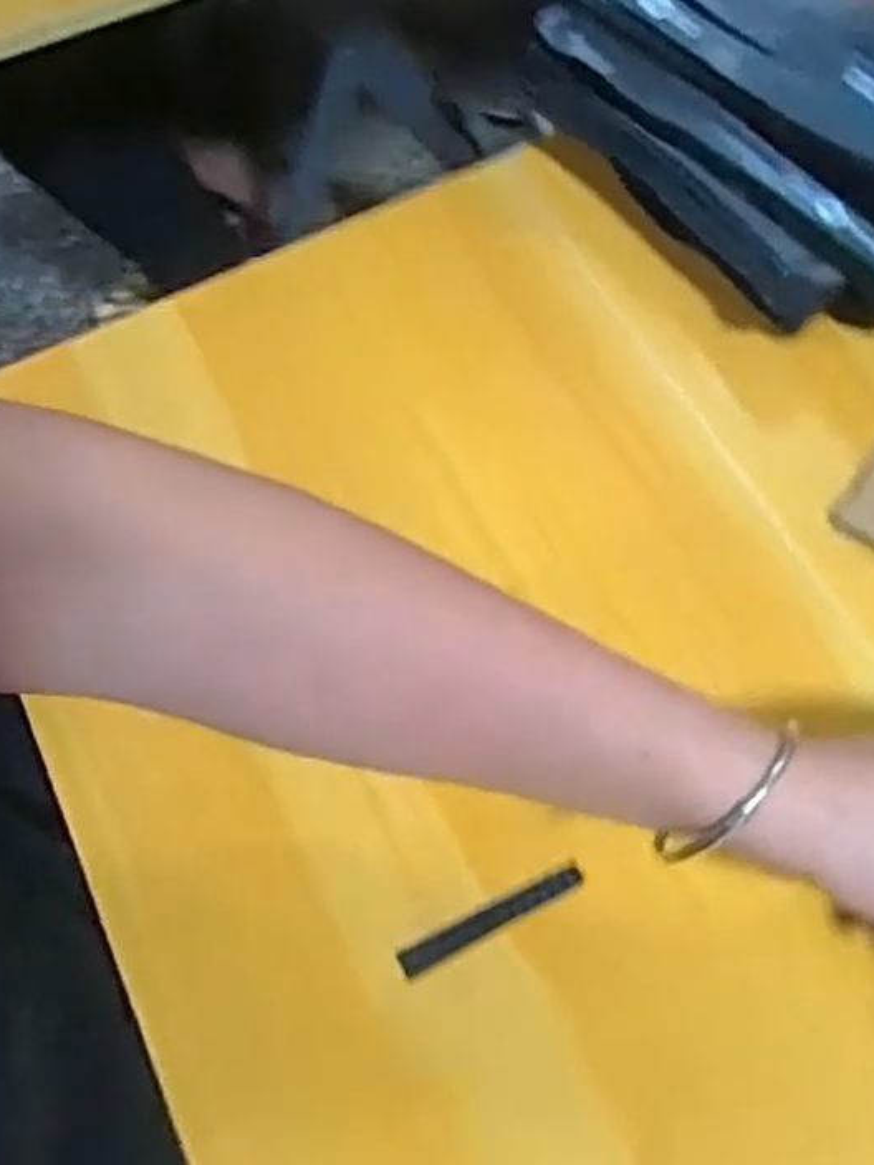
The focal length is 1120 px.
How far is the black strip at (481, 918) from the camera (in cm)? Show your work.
Endpoints: (400, 968), (579, 867)
Actual size: about 7.2 cm
Size in the image = sqrt((579 - 400)^2 + (968 - 867)^2) = 206 px
Depth = focal length * actual size / size in the image = 1120 * 7.2 / 206 = 39.1 cm
